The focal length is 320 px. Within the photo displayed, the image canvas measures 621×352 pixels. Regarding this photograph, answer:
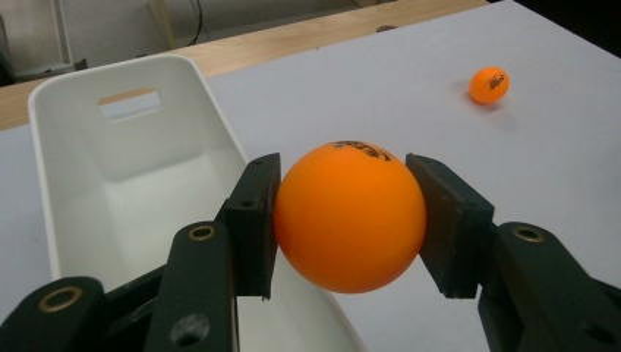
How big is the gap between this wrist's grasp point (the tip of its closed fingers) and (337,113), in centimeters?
24.3

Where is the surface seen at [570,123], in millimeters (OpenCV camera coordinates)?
(300, -60, 364)

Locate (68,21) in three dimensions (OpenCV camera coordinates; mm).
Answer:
(-1282, -819, 1668)

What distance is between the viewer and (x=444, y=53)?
17.01 inches

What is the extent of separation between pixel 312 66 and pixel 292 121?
0.10 meters

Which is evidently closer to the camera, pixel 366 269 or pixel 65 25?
pixel 366 269

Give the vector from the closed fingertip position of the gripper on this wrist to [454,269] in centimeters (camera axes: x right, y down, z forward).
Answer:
(2.5, 2.1, -3.5)

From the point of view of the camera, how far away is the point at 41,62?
1.45 m

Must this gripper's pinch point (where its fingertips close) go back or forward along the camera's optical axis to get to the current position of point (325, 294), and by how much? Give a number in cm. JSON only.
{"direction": "forward", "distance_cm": 2.9}

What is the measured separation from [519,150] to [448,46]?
194 mm

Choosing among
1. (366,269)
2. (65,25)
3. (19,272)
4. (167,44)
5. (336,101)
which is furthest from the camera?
(65,25)

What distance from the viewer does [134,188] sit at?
0.27 meters

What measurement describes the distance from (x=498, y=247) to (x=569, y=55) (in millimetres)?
541

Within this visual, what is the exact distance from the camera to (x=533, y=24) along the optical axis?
0.50 m

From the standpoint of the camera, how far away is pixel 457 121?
0.35 metres

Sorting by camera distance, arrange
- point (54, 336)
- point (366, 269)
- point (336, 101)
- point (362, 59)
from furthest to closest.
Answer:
point (362, 59) → point (336, 101) → point (366, 269) → point (54, 336)

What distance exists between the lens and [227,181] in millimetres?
267

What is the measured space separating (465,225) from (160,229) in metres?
0.23

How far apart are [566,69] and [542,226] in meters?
0.28

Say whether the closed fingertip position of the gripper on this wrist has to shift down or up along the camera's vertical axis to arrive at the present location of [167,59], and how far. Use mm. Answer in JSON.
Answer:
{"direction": "up", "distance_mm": 85}

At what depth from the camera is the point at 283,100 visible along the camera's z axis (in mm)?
352

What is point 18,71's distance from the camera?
1408 mm

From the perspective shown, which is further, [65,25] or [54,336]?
[65,25]

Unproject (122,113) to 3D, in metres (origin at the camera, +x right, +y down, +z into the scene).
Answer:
(-0.191, -0.063, 0.321)

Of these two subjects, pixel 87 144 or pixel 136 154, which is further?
pixel 136 154

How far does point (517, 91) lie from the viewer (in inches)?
15.48

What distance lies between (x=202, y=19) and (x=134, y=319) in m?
1.68
